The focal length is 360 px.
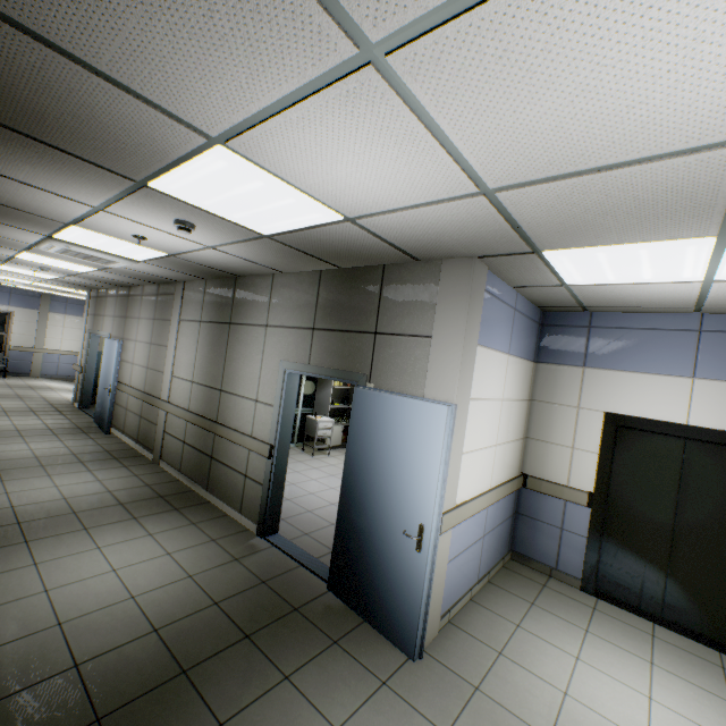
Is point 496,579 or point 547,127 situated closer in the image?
point 547,127

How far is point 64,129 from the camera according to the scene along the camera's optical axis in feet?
6.23

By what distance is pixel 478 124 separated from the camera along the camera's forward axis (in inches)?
56.4

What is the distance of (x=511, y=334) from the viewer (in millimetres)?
3949

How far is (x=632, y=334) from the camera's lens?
4.17 metres

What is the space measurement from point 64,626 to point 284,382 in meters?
2.77

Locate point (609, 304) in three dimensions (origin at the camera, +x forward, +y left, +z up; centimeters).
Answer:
(396, -269, 64)

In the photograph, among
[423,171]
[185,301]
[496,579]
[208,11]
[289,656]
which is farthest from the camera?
[185,301]

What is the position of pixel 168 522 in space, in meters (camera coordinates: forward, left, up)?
(4.52, 2.42, -1.98)

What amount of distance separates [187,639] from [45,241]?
4844mm

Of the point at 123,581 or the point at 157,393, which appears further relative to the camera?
the point at 157,393

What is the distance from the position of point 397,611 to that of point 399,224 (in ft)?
10.0

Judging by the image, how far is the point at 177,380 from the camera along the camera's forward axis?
6324 mm

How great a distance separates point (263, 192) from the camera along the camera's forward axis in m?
2.32

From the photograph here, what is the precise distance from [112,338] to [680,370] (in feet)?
33.7

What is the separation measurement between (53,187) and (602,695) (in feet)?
18.8

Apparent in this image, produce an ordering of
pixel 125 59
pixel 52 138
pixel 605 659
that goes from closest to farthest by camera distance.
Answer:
pixel 125 59
pixel 52 138
pixel 605 659

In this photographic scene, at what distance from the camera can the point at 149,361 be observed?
7.18 m

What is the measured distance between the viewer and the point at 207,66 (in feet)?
4.34

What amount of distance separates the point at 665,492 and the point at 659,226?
3.31 metres

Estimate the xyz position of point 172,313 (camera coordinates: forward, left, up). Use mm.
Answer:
(6609, 3460, 898)

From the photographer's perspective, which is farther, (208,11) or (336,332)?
(336,332)

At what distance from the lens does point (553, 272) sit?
3.18 metres
